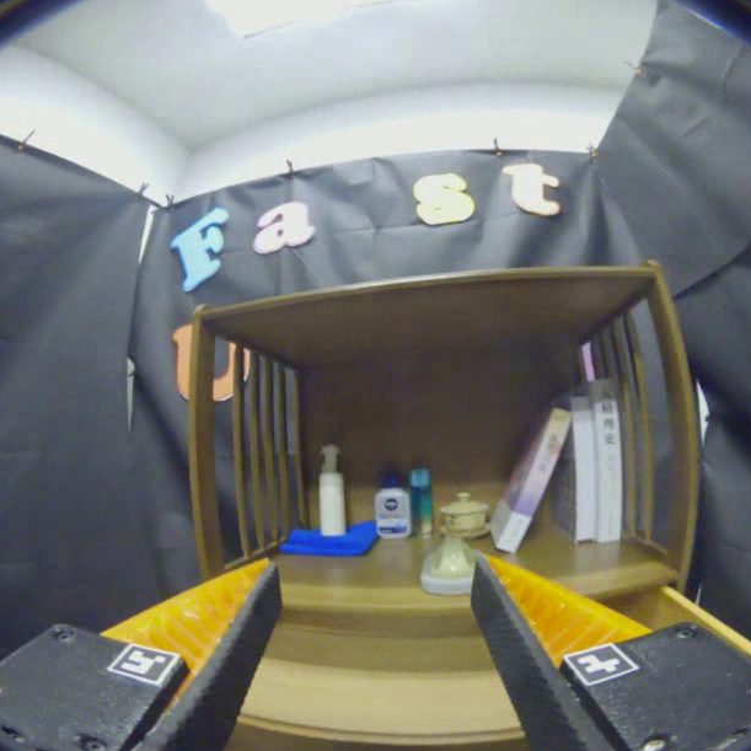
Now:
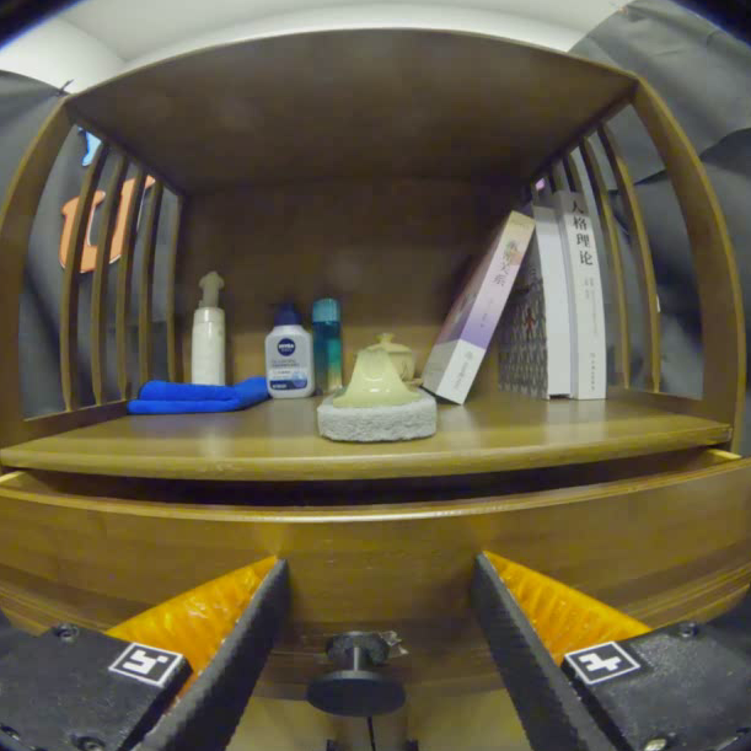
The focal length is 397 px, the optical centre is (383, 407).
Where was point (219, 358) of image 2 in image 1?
[341, 512]
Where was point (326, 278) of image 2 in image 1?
[418, 445]
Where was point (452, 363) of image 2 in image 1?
[509, 526]
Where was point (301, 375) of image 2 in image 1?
[402, 524]
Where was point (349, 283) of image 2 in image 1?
[436, 447]
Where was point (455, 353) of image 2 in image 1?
[510, 519]
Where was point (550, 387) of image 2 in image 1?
[578, 536]
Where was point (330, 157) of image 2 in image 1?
[414, 348]
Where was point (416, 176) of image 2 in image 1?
[483, 352]
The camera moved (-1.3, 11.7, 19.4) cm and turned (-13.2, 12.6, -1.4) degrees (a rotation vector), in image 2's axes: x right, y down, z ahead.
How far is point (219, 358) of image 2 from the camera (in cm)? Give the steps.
Match in image 1: (341, 512)
Lens distortion: too large to triangulate
Depth ≈ 48.5 cm
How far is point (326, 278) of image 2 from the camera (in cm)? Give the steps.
Match in image 1: (418, 445)
Lens distortion: too large to triangulate
Depth ≈ 51.8 cm
